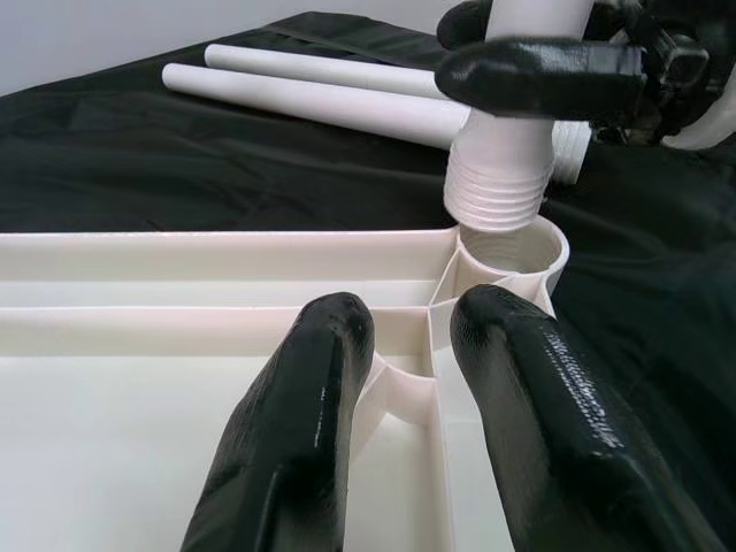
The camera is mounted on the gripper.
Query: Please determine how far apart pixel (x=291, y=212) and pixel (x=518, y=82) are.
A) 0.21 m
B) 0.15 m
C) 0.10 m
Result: A
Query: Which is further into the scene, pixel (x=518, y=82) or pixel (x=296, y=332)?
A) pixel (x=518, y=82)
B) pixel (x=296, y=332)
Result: A
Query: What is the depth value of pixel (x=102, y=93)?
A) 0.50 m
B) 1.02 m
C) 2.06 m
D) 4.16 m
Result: A
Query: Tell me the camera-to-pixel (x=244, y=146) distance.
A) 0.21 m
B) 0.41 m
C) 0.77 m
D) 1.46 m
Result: B
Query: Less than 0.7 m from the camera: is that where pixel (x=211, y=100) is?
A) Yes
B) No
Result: A
